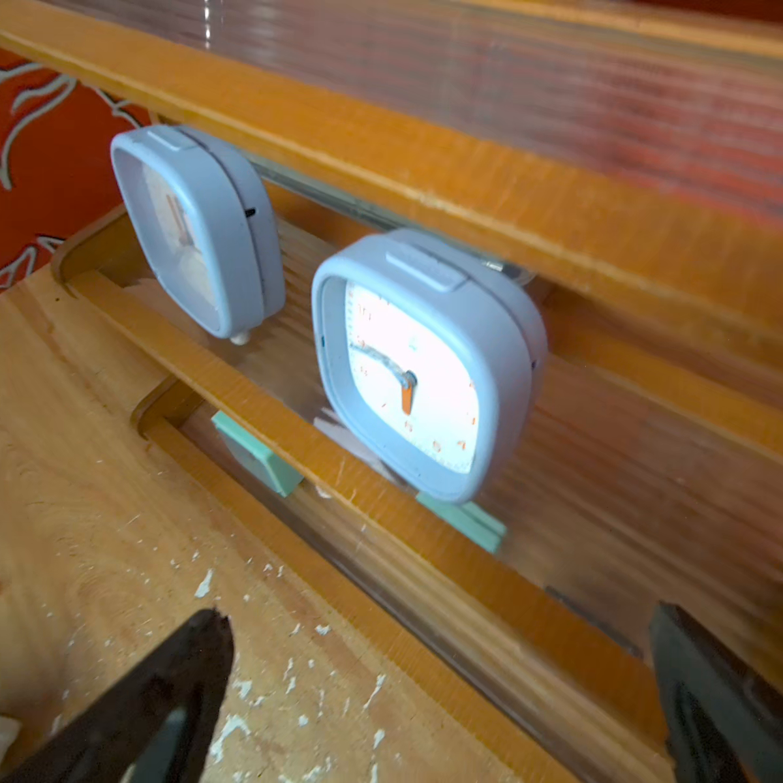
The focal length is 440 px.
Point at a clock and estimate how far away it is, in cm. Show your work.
Location: (452, 414)
Edge pixels: (314, 277), (523, 426)
Apparent span = sqrt((523 - 314)**2 + (426 - 277)**2) = 257 px
True span ~ 9.2 cm
Distance = focal length * true span / apparent span = 440 * 9.2 / 257 = 15.8 cm
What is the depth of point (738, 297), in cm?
7.1
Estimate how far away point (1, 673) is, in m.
0.320
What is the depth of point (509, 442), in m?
0.163
